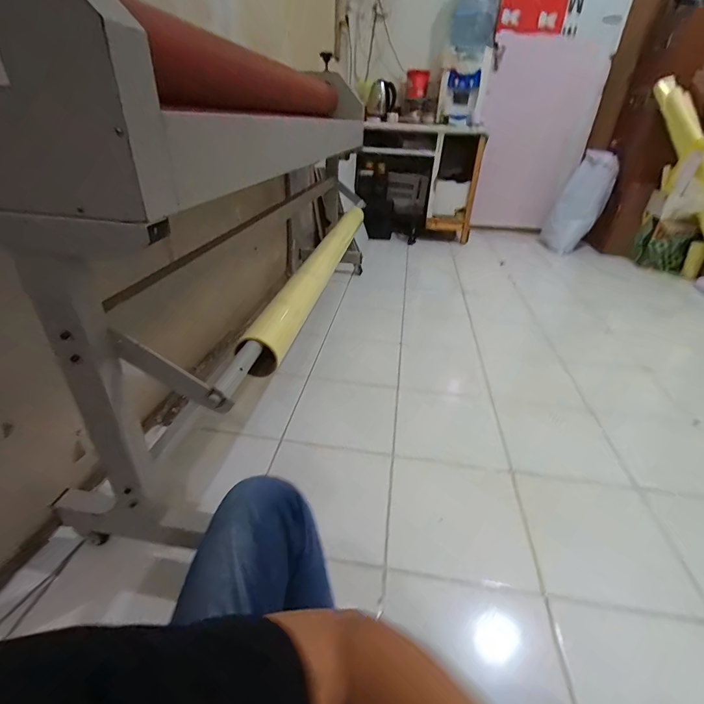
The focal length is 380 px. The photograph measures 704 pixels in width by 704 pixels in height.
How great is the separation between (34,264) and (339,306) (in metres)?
1.447

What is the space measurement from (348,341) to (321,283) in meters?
0.531

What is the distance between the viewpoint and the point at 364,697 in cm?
26.5

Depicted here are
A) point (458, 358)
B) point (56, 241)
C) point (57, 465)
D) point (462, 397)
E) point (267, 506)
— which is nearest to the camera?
point (56, 241)

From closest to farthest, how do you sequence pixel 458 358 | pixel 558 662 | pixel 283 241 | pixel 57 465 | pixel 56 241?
pixel 56 241, pixel 558 662, pixel 57 465, pixel 458 358, pixel 283 241

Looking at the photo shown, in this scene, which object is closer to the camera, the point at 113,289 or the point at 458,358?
the point at 113,289

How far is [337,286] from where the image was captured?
2139mm

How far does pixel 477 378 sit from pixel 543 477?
42.1 centimetres

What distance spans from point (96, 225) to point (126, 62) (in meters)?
0.164

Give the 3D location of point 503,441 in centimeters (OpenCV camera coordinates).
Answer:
(46.2, 27.2, 116.5)

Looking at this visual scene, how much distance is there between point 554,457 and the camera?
107.6cm

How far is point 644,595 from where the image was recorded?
81.3 centimetres

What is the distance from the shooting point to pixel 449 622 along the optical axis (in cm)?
70.7

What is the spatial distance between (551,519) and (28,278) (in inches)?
45.19

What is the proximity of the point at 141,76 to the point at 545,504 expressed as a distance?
116.5 cm

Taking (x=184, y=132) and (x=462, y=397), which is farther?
(x=462, y=397)

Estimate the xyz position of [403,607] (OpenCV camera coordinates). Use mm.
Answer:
(98, 487, 730)

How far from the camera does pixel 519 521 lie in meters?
0.838

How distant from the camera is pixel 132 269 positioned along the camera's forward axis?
558mm

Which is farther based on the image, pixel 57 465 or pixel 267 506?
pixel 57 465

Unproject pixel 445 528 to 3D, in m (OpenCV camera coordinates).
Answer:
(0.209, 0.396, 0.859)

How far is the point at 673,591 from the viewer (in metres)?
0.794
